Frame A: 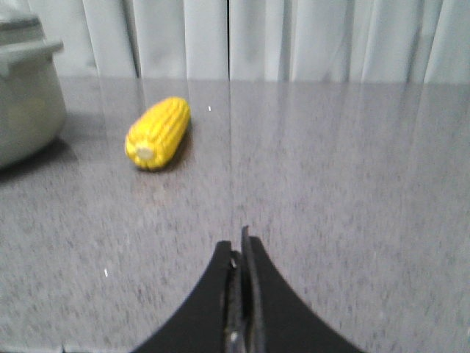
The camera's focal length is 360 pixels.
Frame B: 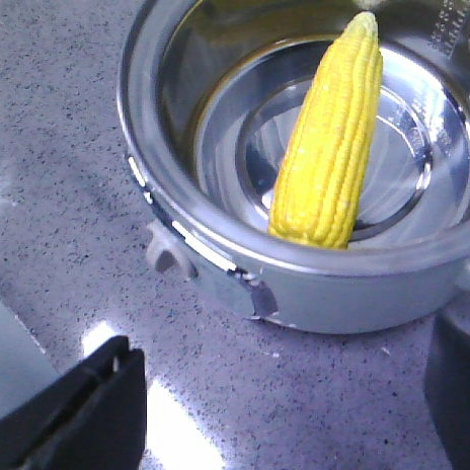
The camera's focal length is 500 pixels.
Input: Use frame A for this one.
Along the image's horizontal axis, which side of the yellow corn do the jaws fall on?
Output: right
